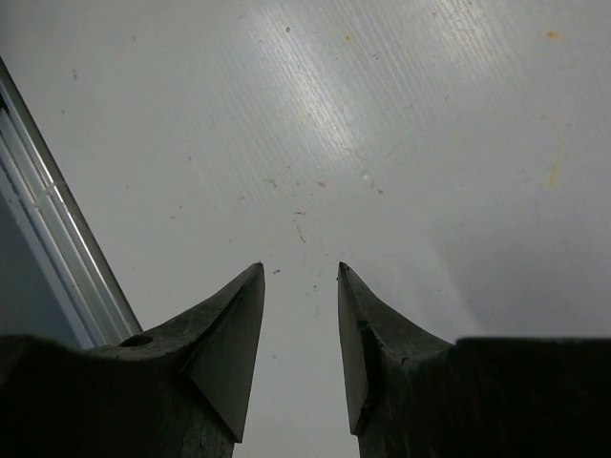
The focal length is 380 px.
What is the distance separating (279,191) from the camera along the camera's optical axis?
0.28 m

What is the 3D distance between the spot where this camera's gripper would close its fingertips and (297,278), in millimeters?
136

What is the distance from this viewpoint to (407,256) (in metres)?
0.24

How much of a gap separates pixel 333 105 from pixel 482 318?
16.4 cm

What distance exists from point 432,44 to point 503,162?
7.8cm

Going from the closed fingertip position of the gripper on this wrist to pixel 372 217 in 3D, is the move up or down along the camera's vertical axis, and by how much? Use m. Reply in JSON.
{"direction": "up", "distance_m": 0.025}

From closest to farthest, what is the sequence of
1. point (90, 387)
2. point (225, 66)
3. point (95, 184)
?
point (90, 387)
point (225, 66)
point (95, 184)

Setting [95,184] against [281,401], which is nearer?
[281,401]

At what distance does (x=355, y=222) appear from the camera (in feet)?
0.83

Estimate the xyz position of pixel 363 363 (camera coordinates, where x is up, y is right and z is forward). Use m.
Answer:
(-0.027, 0.010, 0.074)

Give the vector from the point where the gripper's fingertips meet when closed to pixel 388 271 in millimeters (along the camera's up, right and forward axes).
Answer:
(-11, 55, 102)

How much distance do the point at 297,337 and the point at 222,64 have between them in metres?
0.21

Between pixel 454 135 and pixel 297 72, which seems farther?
pixel 297 72

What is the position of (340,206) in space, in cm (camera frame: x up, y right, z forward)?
(1.4, 1.8, 25.7)

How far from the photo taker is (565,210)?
0.20m

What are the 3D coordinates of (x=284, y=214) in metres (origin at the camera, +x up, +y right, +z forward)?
(0.010, -0.021, 0.276)

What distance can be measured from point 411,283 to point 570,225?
0.10 meters

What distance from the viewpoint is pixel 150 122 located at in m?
0.32

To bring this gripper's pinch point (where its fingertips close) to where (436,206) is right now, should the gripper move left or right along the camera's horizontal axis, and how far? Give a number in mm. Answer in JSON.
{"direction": "right", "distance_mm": 81}

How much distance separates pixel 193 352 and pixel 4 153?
0.48m

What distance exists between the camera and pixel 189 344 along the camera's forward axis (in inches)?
2.88

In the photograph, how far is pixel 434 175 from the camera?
22.6 cm

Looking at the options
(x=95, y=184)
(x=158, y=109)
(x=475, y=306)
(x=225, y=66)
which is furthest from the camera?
(x=95, y=184)

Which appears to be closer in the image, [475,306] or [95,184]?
[475,306]

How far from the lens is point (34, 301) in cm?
44.6

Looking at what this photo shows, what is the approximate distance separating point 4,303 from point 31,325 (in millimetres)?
60

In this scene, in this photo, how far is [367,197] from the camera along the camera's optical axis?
0.811 ft
